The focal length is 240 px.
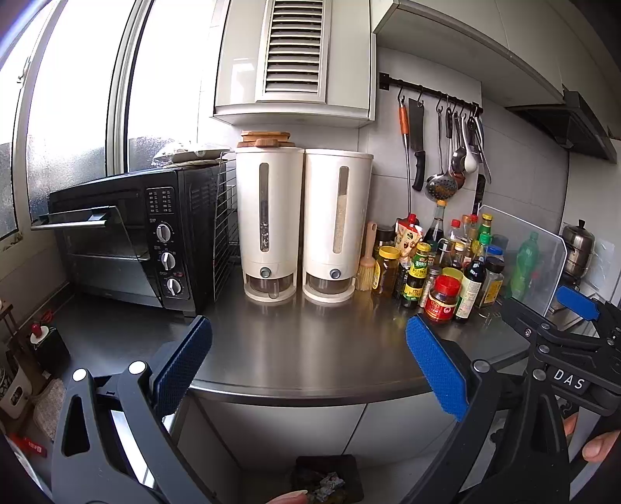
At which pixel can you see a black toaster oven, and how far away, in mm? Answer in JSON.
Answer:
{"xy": [128, 240], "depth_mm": 393}

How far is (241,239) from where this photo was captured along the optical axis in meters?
0.578

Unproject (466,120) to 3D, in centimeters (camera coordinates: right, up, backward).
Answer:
(52.8, 43.7, -59.3)

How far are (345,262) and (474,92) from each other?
30.87 inches

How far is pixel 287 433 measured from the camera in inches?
18.42

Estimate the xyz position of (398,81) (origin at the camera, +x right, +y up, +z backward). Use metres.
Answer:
(0.268, 0.513, -0.557)

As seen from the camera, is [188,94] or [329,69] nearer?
[329,69]

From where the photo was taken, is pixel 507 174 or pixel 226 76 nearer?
pixel 226 76

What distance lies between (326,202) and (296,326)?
29.6 centimetres

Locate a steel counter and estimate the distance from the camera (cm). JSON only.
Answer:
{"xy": [303, 349], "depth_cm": 46.9}

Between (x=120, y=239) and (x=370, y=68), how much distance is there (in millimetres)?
751

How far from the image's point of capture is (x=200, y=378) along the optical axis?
36.3 cm

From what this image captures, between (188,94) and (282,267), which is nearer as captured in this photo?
(282,267)

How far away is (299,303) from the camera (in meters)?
0.624

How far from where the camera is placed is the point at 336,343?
488 millimetres

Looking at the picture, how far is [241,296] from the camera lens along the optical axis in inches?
25.19

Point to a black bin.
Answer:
[328,481]

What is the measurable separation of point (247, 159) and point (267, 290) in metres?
0.333

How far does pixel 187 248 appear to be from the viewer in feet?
1.541

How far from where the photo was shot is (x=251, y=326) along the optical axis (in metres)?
0.524
